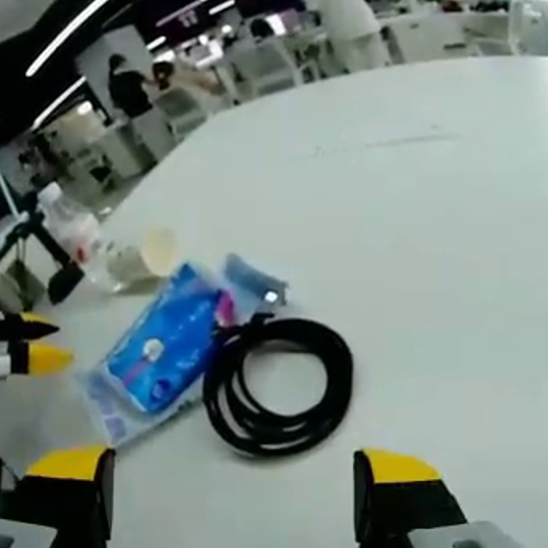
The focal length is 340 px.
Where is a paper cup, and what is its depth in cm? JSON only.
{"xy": [150, 259], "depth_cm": 41.6}
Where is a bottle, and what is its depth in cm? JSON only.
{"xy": [72, 224], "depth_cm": 40.2}
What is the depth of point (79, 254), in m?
0.42
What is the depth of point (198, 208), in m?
0.54
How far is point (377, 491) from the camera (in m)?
0.07
